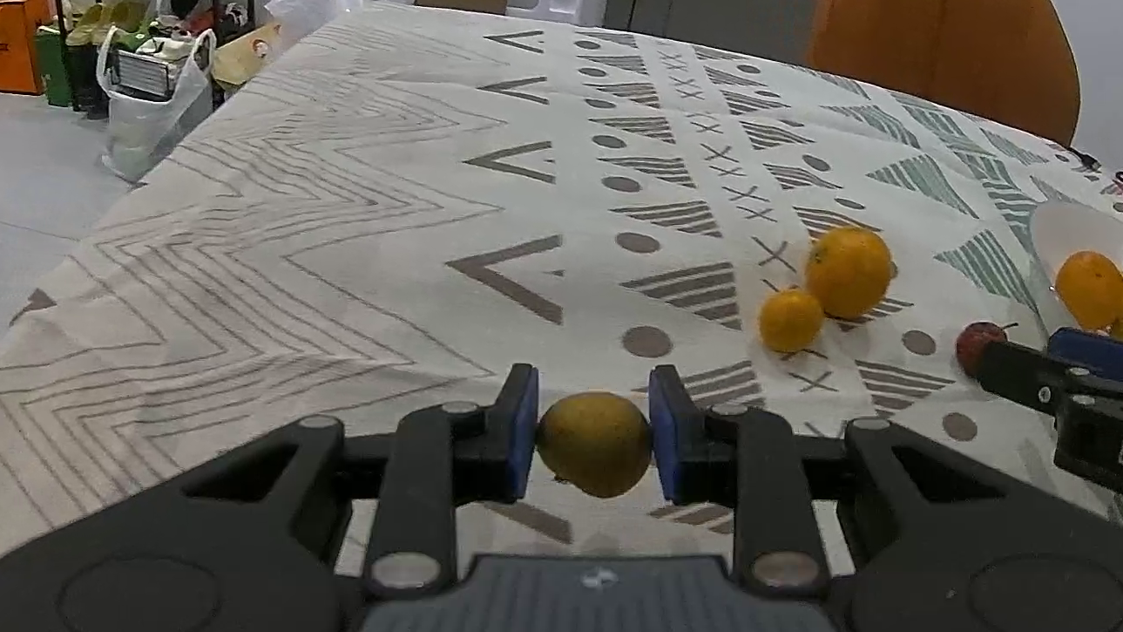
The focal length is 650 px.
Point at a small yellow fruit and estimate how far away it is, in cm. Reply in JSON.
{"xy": [788, 319], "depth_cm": 23.4}
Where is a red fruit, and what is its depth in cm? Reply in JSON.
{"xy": [977, 335], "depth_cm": 24.4}
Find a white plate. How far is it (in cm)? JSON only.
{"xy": [1060, 228], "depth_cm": 31.3}
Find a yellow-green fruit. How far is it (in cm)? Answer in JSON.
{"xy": [591, 437], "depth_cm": 12.1}
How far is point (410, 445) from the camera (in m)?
0.087
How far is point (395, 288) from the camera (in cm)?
22.4
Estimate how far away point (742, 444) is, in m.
0.092
